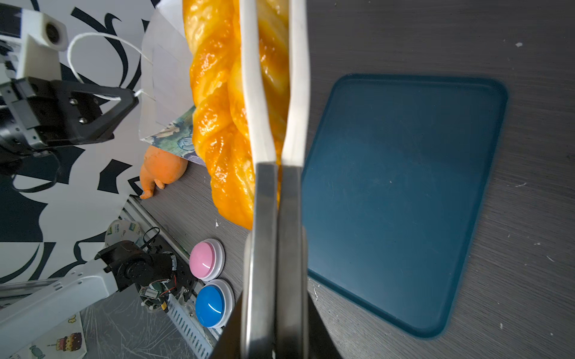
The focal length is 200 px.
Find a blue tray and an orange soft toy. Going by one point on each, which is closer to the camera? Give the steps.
Blue tray: pixel (398, 165), depth ≈ 33.8 cm
Orange soft toy: pixel (162, 168), depth ≈ 51.8 cm
Comparison: 33.8 < 51.8
Answer: blue tray
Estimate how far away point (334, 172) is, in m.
0.382
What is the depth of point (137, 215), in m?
0.642
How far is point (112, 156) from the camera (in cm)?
61.0
